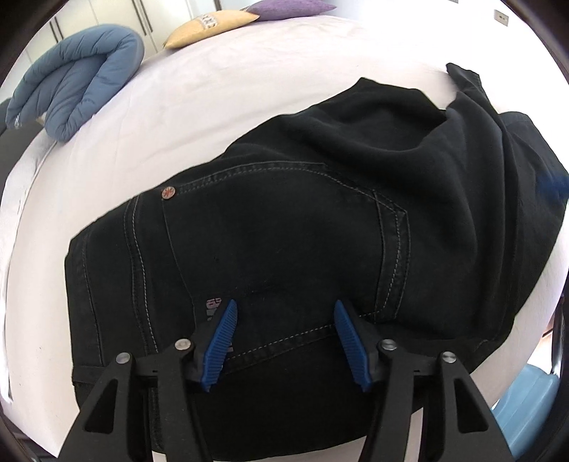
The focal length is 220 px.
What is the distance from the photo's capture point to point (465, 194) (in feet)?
0.375

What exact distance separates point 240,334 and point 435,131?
211mm

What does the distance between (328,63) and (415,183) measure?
0.297 m

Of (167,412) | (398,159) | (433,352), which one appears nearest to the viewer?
(167,412)

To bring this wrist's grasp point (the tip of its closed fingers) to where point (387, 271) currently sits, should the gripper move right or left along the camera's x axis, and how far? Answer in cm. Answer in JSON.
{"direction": "right", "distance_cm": 5.9}

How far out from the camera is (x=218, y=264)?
123 mm

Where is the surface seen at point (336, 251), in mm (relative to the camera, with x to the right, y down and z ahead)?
(30, 4, 122)

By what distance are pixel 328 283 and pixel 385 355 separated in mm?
58

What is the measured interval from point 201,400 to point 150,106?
446 millimetres

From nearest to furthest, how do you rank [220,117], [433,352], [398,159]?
[433,352] → [398,159] → [220,117]

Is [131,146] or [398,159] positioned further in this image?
[131,146]

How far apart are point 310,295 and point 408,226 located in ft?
0.251

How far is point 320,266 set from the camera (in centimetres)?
12.2

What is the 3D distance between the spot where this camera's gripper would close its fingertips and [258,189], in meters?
0.070

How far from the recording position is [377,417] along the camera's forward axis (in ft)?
0.142

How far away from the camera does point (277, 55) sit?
306 mm

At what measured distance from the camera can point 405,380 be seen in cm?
5.1

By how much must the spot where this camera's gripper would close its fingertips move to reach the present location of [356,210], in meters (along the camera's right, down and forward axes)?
(0.046, -0.055, 0.001)

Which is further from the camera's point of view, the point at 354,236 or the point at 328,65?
the point at 328,65

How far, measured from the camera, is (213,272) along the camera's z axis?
12.2 centimetres

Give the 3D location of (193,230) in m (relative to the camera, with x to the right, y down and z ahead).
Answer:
(-0.056, -0.008, 0.128)

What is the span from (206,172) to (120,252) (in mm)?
85

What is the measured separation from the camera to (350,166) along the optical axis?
0.463 feet

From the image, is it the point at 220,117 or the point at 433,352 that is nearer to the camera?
the point at 433,352

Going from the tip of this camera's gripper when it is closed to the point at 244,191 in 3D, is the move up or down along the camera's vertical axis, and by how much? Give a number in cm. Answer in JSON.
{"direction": "up", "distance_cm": 6.7}

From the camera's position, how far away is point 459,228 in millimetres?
110

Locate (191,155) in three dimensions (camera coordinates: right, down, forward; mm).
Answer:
(-97, -92, 200)
